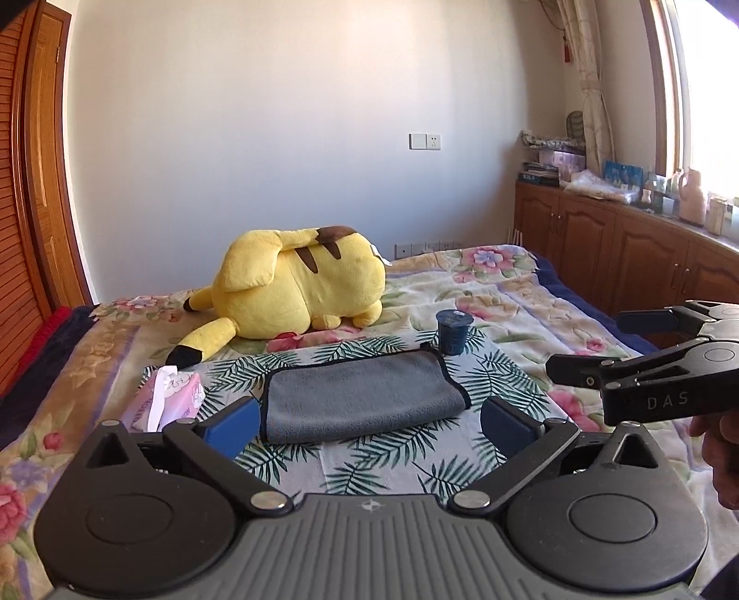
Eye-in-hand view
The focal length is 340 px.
For a two-finger grasp, how wide is the dark blue cup? I need it in centimeters.
5.7cm
Which one is closer up, the pink tissue box or the dark blue cup?
the pink tissue box
Taking depth into account, what's the distance between the yellow plush toy at (300, 290) and the dark blue cup at (453, 330)? I need it in centimeters.
32.3cm
Looking at this photo, what's the depth of the yellow plush toy? I need it in centimeters.
70.6cm
Give an estimate of the overall length of the dark blue cup. I need it in centimeters.
8.4cm
